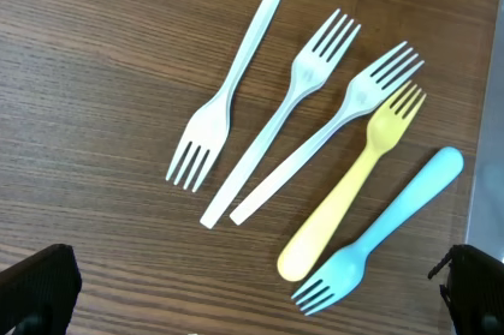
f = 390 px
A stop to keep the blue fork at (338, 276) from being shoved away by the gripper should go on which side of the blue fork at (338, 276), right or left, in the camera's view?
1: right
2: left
1
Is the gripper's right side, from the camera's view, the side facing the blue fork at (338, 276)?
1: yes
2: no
1
